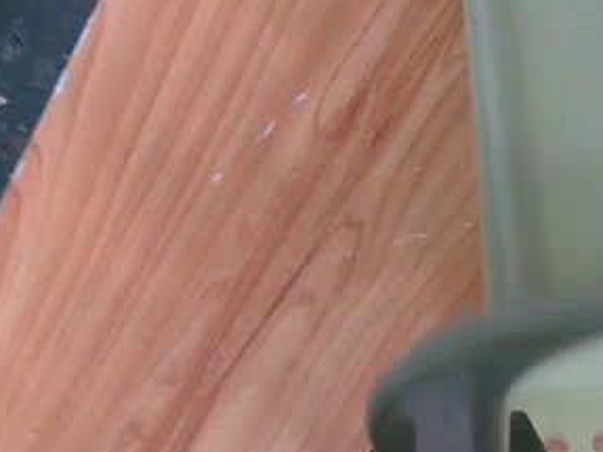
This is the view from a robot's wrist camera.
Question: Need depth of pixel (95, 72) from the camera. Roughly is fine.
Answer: About 22 centimetres

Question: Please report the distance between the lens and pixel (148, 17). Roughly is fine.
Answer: About 21 centimetres

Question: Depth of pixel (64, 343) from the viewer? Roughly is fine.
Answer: About 25 centimetres

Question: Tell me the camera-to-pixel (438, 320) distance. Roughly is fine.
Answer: About 24 centimetres

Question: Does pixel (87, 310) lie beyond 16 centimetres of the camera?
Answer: Yes

